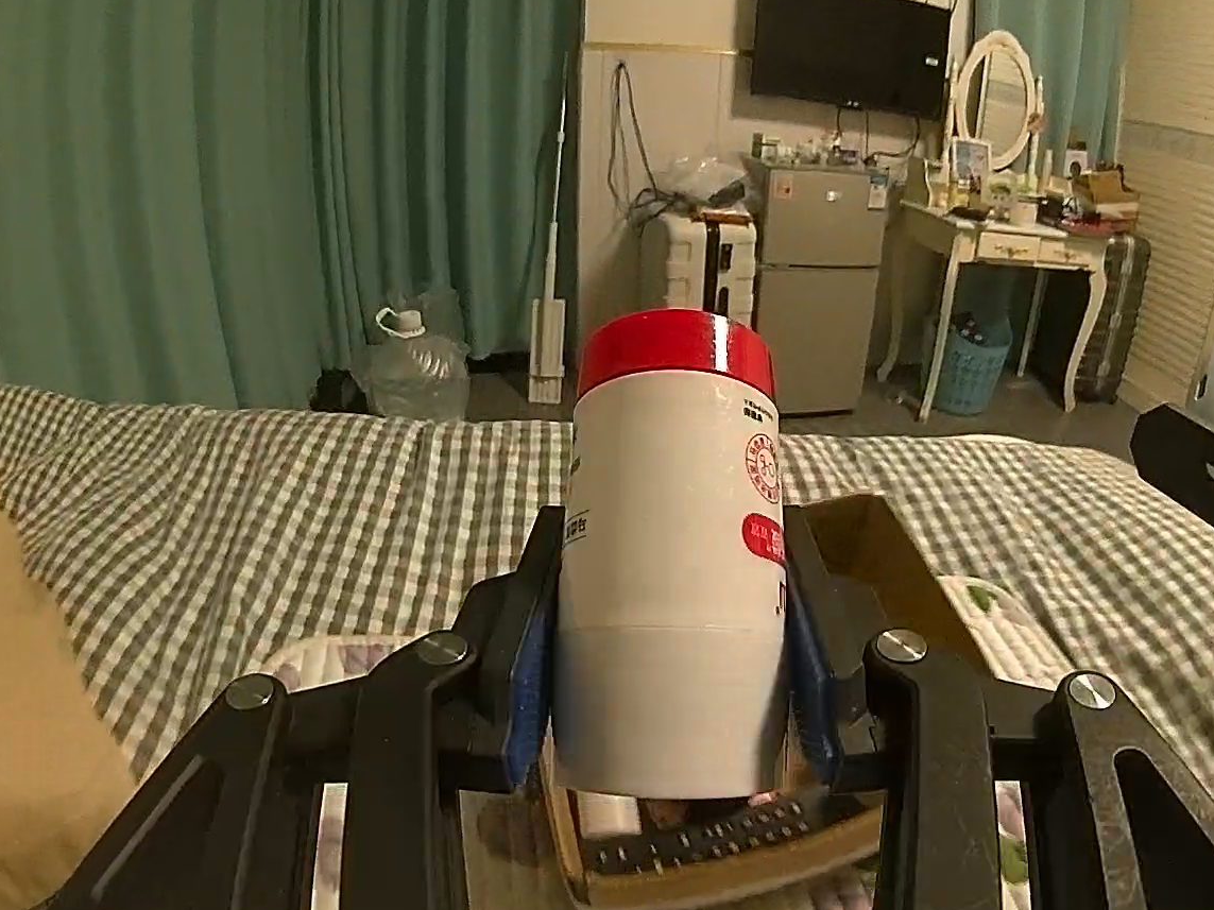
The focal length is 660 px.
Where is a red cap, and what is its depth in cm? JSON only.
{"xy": [666, 339], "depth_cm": 10.6}
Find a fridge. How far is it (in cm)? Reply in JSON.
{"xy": [825, 215], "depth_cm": 188.2}
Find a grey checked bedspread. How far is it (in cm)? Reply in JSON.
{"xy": [193, 541], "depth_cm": 40.8}
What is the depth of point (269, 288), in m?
1.630
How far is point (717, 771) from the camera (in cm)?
7.4
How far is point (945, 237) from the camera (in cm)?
192.6
